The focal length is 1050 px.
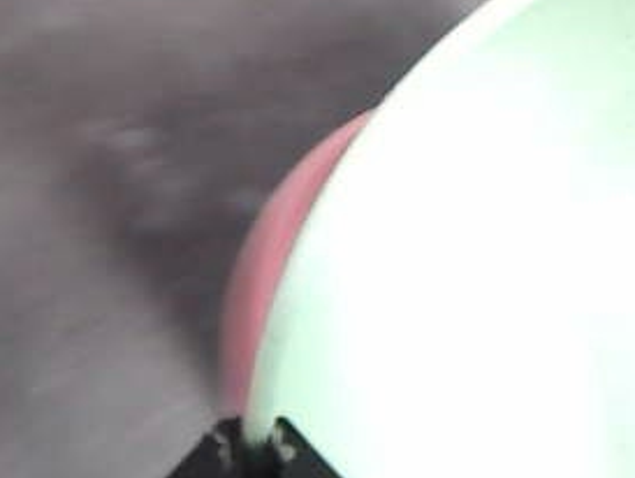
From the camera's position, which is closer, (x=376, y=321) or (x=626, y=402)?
(x=376, y=321)

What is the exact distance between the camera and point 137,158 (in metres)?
0.363

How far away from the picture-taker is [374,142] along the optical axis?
12.3cm

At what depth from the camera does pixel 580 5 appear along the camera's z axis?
0.471 feet

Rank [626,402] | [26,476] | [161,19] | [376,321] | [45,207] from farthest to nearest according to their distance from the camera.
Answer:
[161,19] > [45,207] > [26,476] > [626,402] > [376,321]

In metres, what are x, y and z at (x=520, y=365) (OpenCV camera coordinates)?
(0.035, 0.022, 0.182)

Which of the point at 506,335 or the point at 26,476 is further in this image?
the point at 26,476

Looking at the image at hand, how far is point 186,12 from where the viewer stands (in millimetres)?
380

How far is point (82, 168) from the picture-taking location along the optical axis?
0.360 metres

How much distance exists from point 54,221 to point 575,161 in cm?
22.3

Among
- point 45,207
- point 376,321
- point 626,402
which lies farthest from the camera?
point 45,207

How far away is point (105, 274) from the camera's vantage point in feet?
1.147

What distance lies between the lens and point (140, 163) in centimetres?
36.3

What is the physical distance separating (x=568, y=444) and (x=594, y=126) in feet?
0.183

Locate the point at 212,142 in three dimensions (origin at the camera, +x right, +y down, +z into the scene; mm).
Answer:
(-37, -34, 368)

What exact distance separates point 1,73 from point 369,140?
0.904ft

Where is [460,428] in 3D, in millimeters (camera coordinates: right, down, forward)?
(24, 31, 176)

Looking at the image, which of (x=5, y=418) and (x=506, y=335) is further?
(x=5, y=418)

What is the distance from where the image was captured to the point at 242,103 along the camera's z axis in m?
0.373

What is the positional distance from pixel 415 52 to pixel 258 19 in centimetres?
5.9

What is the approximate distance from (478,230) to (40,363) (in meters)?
0.207

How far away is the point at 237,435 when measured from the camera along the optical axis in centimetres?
12.5

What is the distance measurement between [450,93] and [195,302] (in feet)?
0.688
